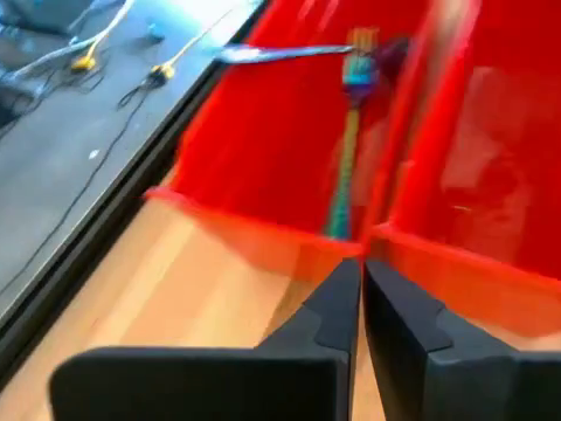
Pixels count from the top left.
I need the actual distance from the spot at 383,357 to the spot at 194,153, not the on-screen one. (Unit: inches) roughly 7.1 in
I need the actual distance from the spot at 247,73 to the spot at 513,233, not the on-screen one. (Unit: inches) roughly 7.9 in
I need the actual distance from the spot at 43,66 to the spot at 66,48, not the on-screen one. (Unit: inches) roughly 6.3 in
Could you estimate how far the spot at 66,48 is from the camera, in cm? roughly 231.9 cm
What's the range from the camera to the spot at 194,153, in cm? roughly 22.7 cm
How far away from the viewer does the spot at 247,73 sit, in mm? roughly 252 mm
